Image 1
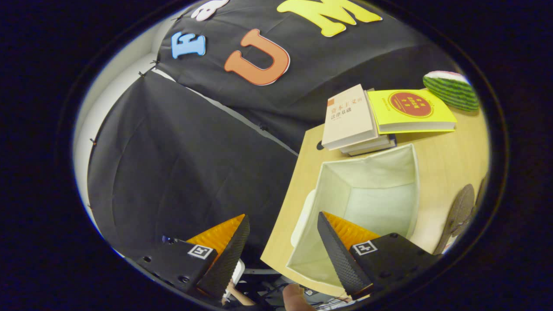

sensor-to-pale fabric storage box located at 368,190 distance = 29.8 centimeters
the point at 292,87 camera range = 59.6 centimeters
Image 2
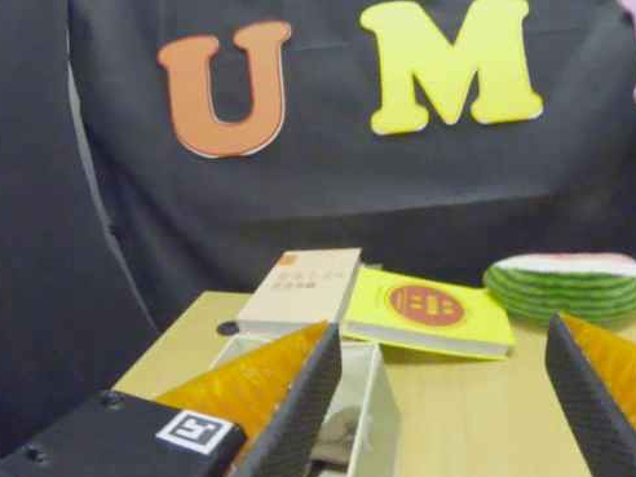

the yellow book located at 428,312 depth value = 63.7 centimeters
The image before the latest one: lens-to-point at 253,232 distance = 85.3 centimeters
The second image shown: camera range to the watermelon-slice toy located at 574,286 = 53.5 centimeters
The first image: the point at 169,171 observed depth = 65.9 centimeters
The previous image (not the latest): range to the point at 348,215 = 29.7 centimeters
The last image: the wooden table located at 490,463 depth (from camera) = 40.0 centimeters
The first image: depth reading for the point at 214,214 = 75.9 centimeters
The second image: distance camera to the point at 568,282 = 54.3 centimeters
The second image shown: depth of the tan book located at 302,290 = 70.9 centimeters
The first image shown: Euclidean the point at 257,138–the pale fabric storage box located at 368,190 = 79.0 centimeters
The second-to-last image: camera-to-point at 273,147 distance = 100.2 centimeters
